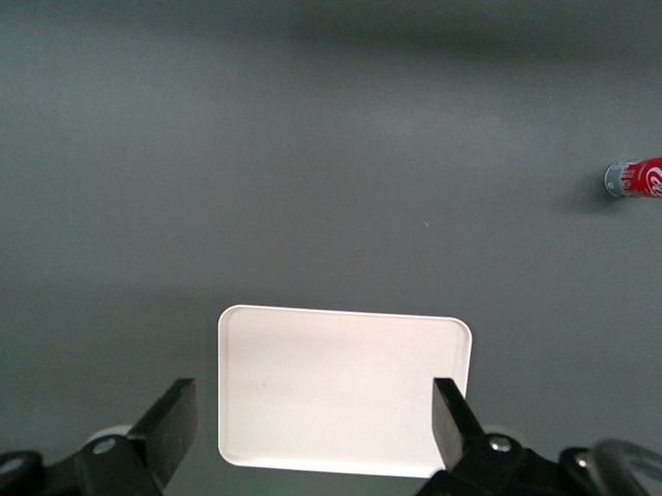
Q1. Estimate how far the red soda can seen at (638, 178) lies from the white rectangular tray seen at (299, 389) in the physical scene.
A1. Roughly 54.6 cm.

